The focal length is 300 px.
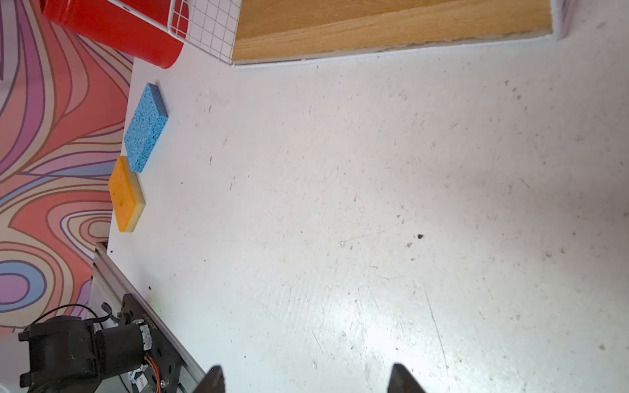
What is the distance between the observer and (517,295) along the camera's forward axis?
172 millimetres

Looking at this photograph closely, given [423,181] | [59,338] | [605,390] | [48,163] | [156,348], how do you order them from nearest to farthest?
[605,390], [423,181], [59,338], [156,348], [48,163]

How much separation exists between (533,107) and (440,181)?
2.40 inches

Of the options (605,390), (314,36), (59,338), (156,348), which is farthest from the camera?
(156,348)

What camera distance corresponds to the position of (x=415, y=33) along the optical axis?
21.0 centimetres

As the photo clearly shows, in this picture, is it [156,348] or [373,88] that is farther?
[156,348]

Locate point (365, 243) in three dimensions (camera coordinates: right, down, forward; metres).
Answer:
(0.038, 0.035, 0.234)

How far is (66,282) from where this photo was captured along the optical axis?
0.611 metres

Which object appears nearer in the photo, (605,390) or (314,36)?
(605,390)

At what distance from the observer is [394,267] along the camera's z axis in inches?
8.56

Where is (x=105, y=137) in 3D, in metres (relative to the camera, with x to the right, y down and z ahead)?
(-0.437, -0.114, 0.612)

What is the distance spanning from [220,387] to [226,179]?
290 millimetres

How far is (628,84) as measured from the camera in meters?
0.154

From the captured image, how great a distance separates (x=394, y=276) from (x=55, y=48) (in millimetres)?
684

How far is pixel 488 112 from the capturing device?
7.49 inches

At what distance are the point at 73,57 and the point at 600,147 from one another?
2.450 ft

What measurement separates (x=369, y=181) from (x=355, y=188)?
0.043 ft

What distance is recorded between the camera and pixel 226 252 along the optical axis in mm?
342

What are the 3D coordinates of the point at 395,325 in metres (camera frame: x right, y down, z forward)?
(0.057, 0.087, 0.213)

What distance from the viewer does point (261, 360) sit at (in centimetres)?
29.3

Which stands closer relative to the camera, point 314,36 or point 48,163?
point 314,36

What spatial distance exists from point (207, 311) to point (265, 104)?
0.238m

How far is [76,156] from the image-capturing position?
1.913 ft
